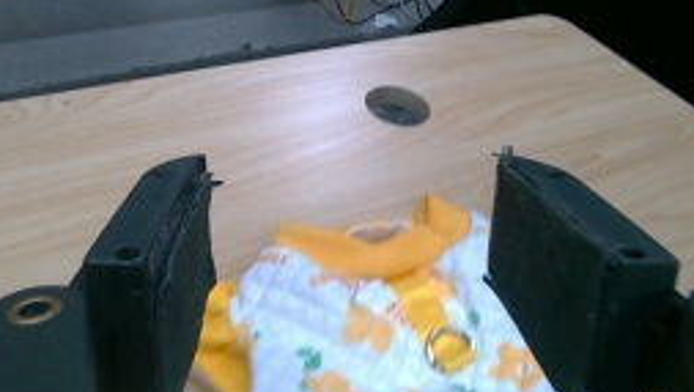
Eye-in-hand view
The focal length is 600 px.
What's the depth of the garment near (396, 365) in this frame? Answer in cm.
Roughly 27.5 centimetres.
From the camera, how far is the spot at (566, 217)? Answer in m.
Roughly 0.082 metres.
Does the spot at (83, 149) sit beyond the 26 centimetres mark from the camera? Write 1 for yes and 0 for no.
1
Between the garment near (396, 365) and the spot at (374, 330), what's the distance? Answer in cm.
Roughly 1.8 centimetres.
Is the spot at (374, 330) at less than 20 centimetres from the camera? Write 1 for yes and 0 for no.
0
